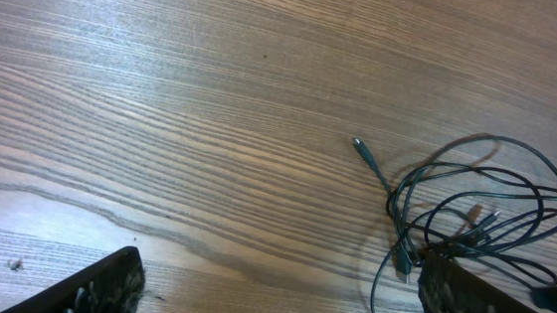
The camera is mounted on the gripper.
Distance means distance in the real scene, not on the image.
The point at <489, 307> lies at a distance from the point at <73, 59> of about 35.1cm.
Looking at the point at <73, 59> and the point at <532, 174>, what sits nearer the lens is the point at <73, 59>.
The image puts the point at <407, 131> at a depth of 33.4cm.
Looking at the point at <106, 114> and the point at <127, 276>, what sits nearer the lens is the point at <127, 276>.
